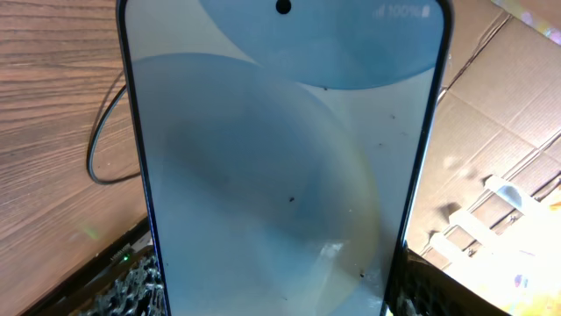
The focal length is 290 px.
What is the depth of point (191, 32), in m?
0.06
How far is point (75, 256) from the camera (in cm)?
41.3
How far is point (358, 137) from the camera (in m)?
0.07
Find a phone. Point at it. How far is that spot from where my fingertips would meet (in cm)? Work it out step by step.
Where the fingertips would meet: at (278, 259), depth: about 9.5 cm
Phone: at (283, 87), depth: about 6.8 cm
Forward = object depth - fingertip depth = 6.8 - 9.5 = -2.7 cm
Right of the fingertips: about 0.1 cm
Down from the fingertips: about -5.1 cm
Distance = sqrt(forward^2 + right^2 + down^2) = sqrt((-2.7)^2 + 0.1^2 + (-5.1)^2) = 5.8 cm
